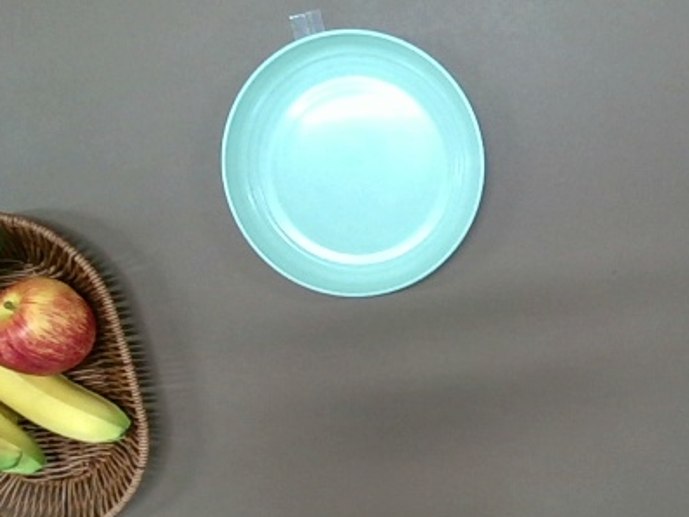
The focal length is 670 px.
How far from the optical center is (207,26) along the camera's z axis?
1.759ft

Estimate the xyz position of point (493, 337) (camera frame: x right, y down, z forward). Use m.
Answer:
(0.122, 0.065, 0.539)

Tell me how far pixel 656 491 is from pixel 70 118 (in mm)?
570

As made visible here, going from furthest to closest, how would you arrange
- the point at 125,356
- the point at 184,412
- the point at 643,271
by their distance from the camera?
the point at 184,412 > the point at 125,356 > the point at 643,271

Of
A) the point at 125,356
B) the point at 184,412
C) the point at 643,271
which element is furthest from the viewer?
the point at 184,412

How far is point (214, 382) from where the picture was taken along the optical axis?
578 millimetres

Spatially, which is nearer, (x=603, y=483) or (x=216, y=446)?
(x=603, y=483)

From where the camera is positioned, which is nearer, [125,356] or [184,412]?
[125,356]

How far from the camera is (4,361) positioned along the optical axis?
1.711 feet

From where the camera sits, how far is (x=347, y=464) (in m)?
0.572

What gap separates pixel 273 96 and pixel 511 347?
0.889ft

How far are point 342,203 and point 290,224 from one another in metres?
0.044

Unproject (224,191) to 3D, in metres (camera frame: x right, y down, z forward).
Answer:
(-0.093, -0.052, 0.553)

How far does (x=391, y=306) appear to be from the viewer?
1.795 feet

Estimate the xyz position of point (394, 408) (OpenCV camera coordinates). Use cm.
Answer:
(4.3, 12.7, 55.9)

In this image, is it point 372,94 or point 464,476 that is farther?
point 464,476

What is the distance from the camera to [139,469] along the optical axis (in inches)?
22.14

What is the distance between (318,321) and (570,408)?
8.74 inches

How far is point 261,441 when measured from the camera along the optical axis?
1.904ft

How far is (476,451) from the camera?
21.84 inches

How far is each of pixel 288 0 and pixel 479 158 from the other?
0.609 feet

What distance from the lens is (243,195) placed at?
1.739ft

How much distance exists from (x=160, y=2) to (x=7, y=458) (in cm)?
36.2
